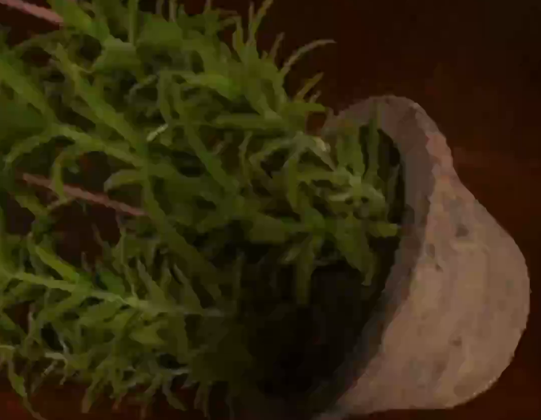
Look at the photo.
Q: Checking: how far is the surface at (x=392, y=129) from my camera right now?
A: ~5.0 inches
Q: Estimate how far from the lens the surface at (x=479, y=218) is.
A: ~5.1 inches
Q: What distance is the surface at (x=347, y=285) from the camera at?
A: ~4.3 inches
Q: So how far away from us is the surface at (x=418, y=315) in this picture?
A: ~4.0 inches
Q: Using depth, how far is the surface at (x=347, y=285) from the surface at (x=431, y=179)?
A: ~1.2 inches
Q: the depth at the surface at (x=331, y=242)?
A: ~4.4 inches
